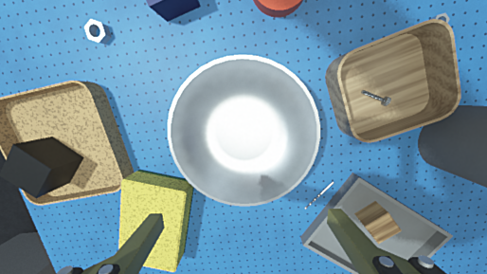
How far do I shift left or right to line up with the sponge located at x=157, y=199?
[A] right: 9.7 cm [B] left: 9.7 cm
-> B
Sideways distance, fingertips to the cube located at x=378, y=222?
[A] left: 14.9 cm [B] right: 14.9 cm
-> B
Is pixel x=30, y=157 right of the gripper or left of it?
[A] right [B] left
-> B
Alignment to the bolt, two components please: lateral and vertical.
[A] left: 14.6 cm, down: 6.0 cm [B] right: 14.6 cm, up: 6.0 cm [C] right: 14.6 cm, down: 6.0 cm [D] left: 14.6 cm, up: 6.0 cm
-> B
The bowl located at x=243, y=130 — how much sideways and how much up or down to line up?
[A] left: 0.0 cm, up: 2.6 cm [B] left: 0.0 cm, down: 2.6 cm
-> A
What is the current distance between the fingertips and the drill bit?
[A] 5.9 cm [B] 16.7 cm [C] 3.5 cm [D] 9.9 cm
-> B
